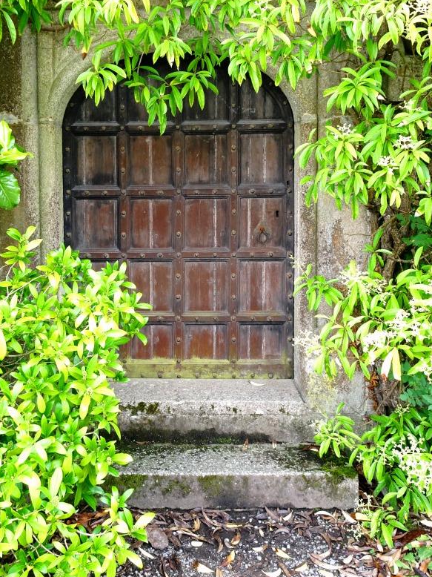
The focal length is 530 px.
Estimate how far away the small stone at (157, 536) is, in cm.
222.8
